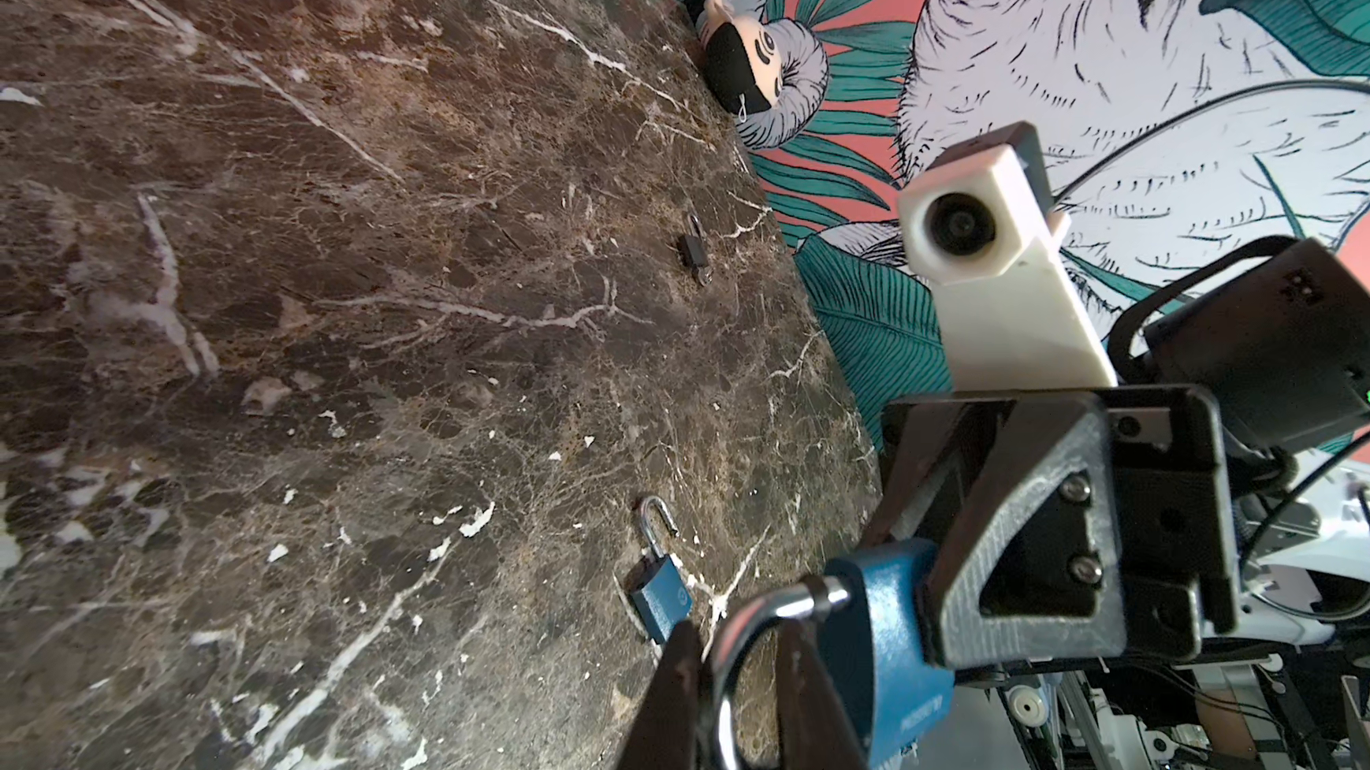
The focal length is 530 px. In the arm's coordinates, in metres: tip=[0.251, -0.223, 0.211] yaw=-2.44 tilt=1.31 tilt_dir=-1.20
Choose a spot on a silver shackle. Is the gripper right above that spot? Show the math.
Silver shackle: pixel (769, 605)
Where the gripper would land: (297, 737)
Gap right in the picture ~ 0.000 m
Gap up in the picture ~ 0.006 m
Picture right, in the arm's axes = (cos(yaw), sin(yaw)) = (cos(-2.44), sin(-2.44)) = (-0.764, -0.645)
Picture up, in the arm's axes = (-sin(yaw), cos(yaw)) = (0.645, -0.764)
Move = gap right * picture right + gap up * picture up = 0.000 * (-0.764, -0.645) + 0.006 * (0.645, -0.764) = (0.004, -0.005) m
New position = tip + move = (0.251, -0.223) + (0.004, -0.005) = (0.255, -0.228) m
Distance to move = sqrt(0.004**2 + (-0.005)**2) = 0.006 m
Lined up (within 0.02 m)? 0.006 < 0.02, so yes
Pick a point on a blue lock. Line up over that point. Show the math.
Blue lock: pixel (895, 690)
Where the gripper would land: (297, 737)
Gap right in the picture ~ 0.034 m
Gap up in the picture ~ -0.003 m
Picture right, in the arm's axes = (cos(yaw), sin(yaw)) = (cos(-2.44), sin(-2.44)) = (-0.764, -0.645)
Picture up, in the arm's axes = (-sin(yaw), cos(yaw)) = (0.645, -0.764)
Move = gap right * picture right + gap up * picture up = 0.034 * (-0.764, -0.645) + (-0.003) * (0.645, -0.764) = (-0.028, -0.020) m
New position = tip + move = (0.251, -0.223) + (-0.028, -0.020) = (0.223, -0.243) m
Distance to move = sqrt((-0.028)**2 + (-0.020)**2) = 0.034 m
Lined up to begin with (within 0.02 m)? 0.034 >= 0.02, so no
